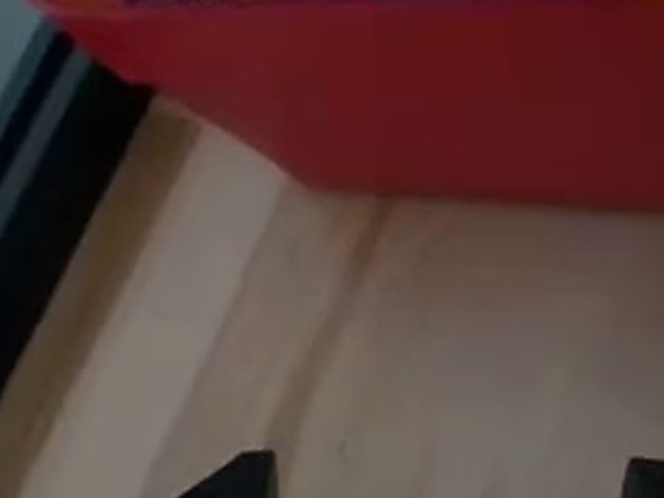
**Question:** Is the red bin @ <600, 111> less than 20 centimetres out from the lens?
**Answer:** Yes.

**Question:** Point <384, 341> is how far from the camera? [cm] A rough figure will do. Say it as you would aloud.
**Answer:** Sixteen centimetres.

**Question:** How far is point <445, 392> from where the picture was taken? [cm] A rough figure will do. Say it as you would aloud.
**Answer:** Fifteen centimetres.

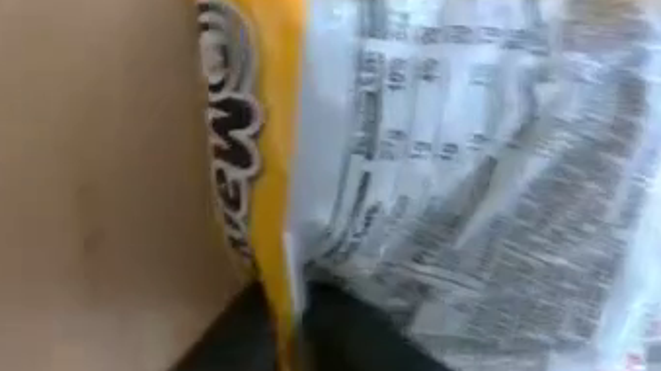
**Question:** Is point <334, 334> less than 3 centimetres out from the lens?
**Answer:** No.

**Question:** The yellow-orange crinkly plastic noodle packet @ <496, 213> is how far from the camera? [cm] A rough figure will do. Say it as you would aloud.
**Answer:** Ten centimetres.

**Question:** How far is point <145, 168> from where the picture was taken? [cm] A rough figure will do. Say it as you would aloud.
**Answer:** Nine centimetres.

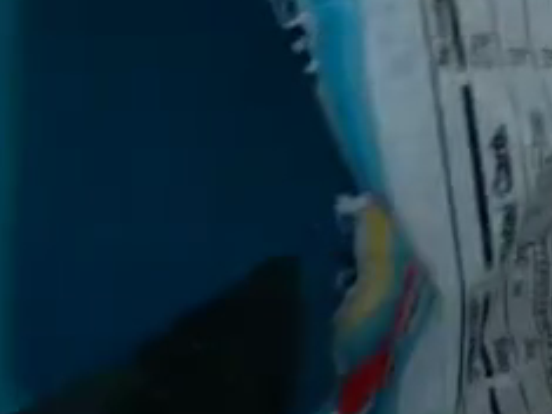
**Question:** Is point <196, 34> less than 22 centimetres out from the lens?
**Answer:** Yes.

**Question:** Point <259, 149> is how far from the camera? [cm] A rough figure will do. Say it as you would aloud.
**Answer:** Sixteen centimetres.

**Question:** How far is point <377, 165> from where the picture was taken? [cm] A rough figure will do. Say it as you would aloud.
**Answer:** Nine centimetres.

